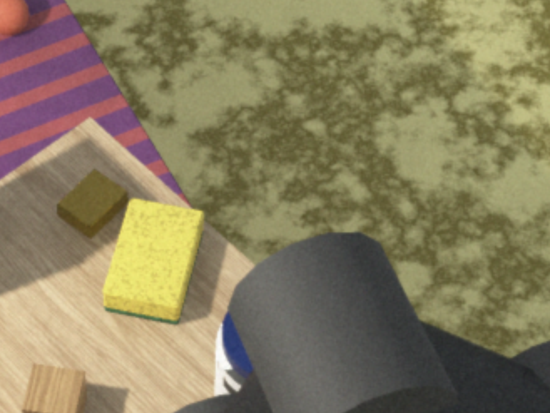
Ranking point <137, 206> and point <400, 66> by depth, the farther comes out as point <400, 66>.
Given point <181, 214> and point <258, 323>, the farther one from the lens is point <181, 214>.
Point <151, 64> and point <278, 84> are 0.2 m apart.
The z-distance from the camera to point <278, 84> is 2.5 m.
